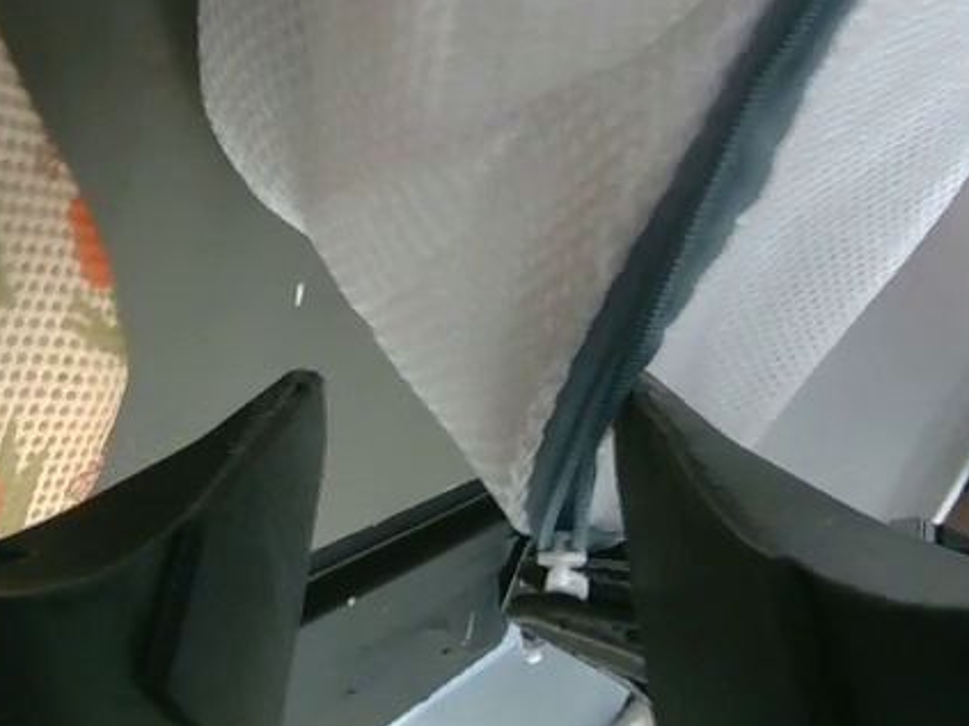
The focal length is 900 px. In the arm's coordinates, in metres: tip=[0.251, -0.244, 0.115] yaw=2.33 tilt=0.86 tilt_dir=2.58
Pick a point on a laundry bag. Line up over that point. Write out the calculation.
Laundry bag: at (784, 67)
Spot straight below the gripper: (463, 389)
Offset right in the image ≈ 0.027 m
Offset up in the image ≈ 0.058 m
Image right, in the arm's axes = (cos(yaw), sin(yaw)) = (cos(2.33), sin(2.33)) = (-0.688, 0.725)
Image up, in the arm's axes = (-sin(yaw), cos(yaw)) = (-0.725, -0.688)
Move = offset right · image right + offset up · image up = 0.027 · (-0.688, 0.725) + 0.058 · (-0.725, -0.688) = (-0.061, -0.020) m
New position = tip + move = (0.251, -0.244) + (-0.061, -0.020) = (0.190, -0.264) m
Length of the move = √((-0.061)² + (-0.020)²) = 0.064 m
Lined up already (within 0.02 m)? 0.064 ≥ 0.02, so no
